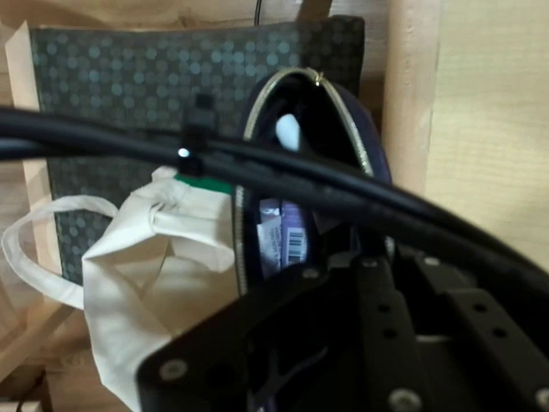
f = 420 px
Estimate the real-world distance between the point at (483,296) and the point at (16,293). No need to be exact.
About 77 cm

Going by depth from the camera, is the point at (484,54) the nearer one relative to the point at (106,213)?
Yes

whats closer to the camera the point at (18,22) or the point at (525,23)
The point at (525,23)

